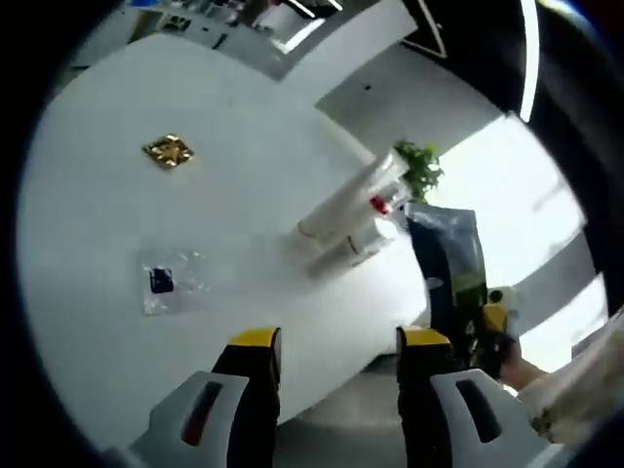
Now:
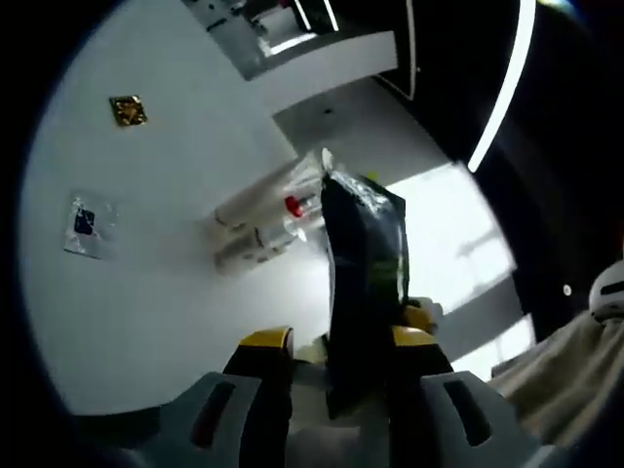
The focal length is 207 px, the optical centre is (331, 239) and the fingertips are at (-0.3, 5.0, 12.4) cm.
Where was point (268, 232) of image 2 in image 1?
[361, 238]
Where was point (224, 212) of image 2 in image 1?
[309, 225]
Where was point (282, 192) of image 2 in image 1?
[366, 195]
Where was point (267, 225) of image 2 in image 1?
[359, 230]
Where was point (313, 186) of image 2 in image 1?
[396, 183]
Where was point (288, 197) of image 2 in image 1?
[372, 198]
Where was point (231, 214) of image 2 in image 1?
[317, 225]
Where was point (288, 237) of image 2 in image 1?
[381, 240]
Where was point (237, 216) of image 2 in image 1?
[324, 227]
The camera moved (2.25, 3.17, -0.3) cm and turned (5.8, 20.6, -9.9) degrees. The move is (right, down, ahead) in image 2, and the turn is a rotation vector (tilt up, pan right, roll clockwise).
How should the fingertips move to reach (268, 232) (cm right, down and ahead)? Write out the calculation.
Match in image 1: (361, 238)
Lens distortion: small
With the camera's turn undone = (361, 238) rotated by (-5.8, -20.6, 9.9) degrees = (284, 258)
Parallax in y = 258 − 232 = 26 px
Pixels from centre = 258 − 239 = 19 px
Depth = (focal length × move down − pixels from centre × move ahead) / parallax = (207 × 3.17 − 19 × (-0.3)) / 26 = (656.19 − (-5.7)) / 26 = 661.89 / 26 = 25.5 cm
Right of the camera ≈ -8.0 cm
Down from the camera ≈ -0.9 cm
From the fingertips = (right, down, depth) − fingertips = (-8.0, -0.9, 25.5) − (-0.3, 5.0, 12.4) = (-7.7, -5.9, 13.1) cm
Would the fingertips close on that exact spot? no
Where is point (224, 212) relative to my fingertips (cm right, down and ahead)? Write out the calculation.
Match in image 1: (309, 225)
Lens distortion: too large to triangulate
Depth ≈ 24.9 cm
Right of the camera ≈ -14.3 cm
Down from the camera ≈ -3.7 cm
From the fingertips = (right, down, depth) − fingertips = (-14.3, -3.7, 24.9) − (-0.3, 5.0, 12.4) = (-14.0, -8.7, 12.5) cm
Would the fingertips close on that exact spot? no
